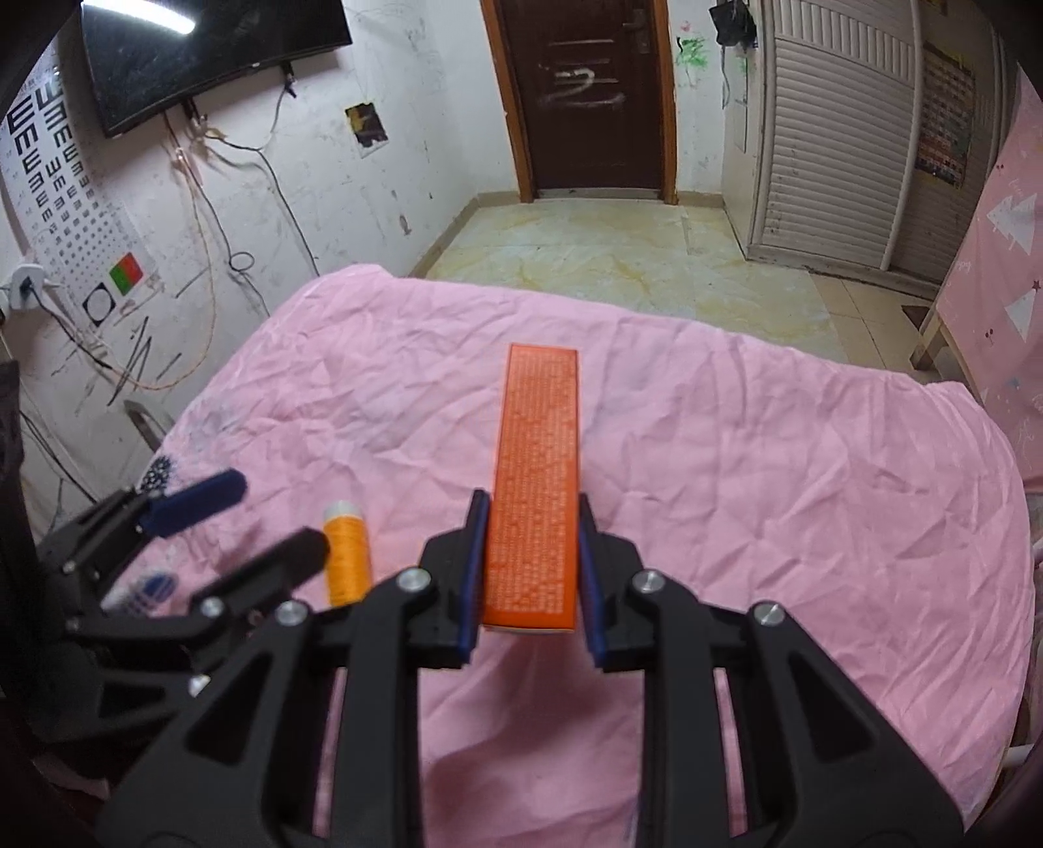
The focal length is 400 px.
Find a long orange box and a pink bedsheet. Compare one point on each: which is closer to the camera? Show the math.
Long orange box: at (534, 519), depth ≈ 10.5 cm
Pink bedsheet: at (852, 496), depth ≈ 13.1 cm
Compare the depths: 10.5 < 13.1
Answer: long orange box
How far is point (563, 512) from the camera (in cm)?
10.6
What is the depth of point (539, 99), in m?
1.687
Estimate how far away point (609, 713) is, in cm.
10.5
